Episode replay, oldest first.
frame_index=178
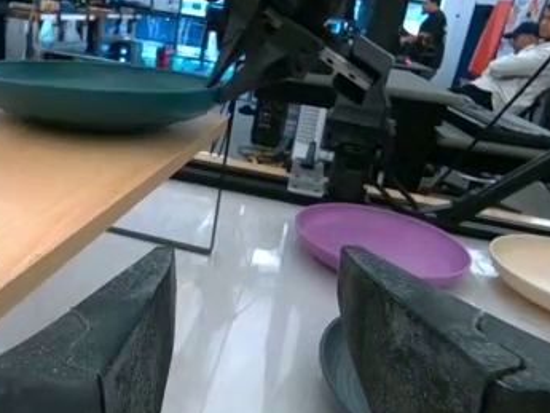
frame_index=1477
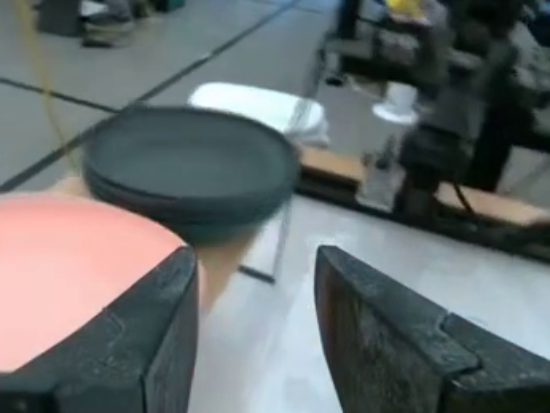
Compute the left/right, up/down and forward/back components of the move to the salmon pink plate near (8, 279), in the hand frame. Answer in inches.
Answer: left: 6.1, down: 5.2, forward: 8.9
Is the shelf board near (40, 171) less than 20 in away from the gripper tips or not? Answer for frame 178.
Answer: Yes
